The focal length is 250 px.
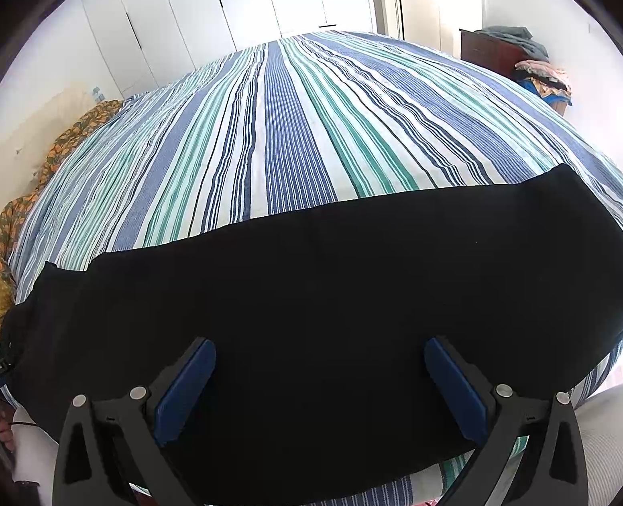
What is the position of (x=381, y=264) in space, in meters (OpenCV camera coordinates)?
(0.035, 0.006, 0.121)

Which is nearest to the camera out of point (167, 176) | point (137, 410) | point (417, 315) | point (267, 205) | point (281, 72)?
point (137, 410)

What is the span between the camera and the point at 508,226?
0.394ft

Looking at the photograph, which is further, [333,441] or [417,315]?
[417,315]

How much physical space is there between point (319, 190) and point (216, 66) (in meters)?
1.169

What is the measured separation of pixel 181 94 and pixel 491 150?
3.036 ft

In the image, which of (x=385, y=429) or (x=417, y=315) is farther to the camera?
(x=417, y=315)

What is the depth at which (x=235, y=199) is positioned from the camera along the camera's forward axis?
201 mm

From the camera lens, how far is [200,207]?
0.209 metres

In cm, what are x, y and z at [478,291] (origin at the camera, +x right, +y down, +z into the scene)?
(8.6, 1.9, 10.4)

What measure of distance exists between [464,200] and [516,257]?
52 millimetres

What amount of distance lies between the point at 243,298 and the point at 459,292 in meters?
0.111

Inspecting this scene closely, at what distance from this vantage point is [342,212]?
0.481 ft

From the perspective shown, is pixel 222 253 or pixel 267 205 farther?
pixel 267 205

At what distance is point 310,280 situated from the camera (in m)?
0.122

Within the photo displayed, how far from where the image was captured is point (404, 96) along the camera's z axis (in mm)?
272

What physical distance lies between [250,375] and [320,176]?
0.154m

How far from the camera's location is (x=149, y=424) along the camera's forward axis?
0.043m

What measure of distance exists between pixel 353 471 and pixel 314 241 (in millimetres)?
118

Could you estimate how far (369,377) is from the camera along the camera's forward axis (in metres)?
0.094

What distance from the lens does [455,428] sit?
0.073 metres

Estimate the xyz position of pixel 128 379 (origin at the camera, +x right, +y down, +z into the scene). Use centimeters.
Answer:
(-11.4, 7.5, 10.5)

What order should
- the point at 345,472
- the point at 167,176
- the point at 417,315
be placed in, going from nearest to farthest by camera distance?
the point at 345,472 < the point at 417,315 < the point at 167,176
